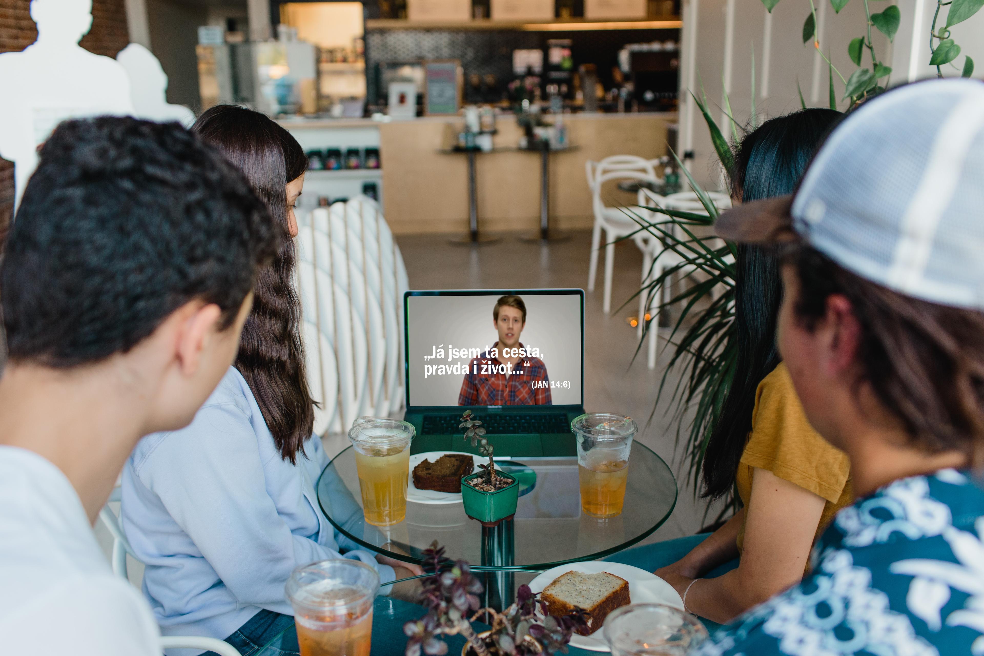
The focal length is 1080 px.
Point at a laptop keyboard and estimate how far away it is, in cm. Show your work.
Position in the image: (500, 424)
Edges: (423, 426), (569, 424)
Size in the image = √((569 - 423)² + (426 - 424)²) = 146 px
True size ≈ 23.9 cm
Depth = focal length × true size / size in the image = 1080 × 23.9 / 146 = 176.8 cm
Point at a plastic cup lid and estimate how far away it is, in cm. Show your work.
Position in the image: (332, 584)
Edges: (284, 589), (379, 580)
Size in the image = √((379 - 284)² + (589 - 580)²) = 95 px
True size ≈ 9.8 cm
Depth = focal length × true size / size in the image = 1080 × 9.8 / 95 = 111.4 cm
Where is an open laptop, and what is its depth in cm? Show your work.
Position in the image: (496, 368)
Edges: (407, 356), (583, 378)
Size in the image = √((583 - 407)² + (378 - 356)²) = 177 px
True size ≈ 29.9 cm
Depth = focal length × true size / size in the image = 1080 × 29.9 / 177 = 182.4 cm
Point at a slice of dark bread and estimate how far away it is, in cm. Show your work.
Position in the image: (586, 596)
Edges: (540, 597), (628, 595)
Size in the image = √((628 - 540)² + (597 - 595)²) = 88 px
True size ≈ 10.6 cm
Depth = focal length × true size / size in the image = 1080 × 10.6 / 88 = 130.1 cm
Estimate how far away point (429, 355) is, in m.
1.838
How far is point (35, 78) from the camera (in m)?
2.519
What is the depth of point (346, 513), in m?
1.534
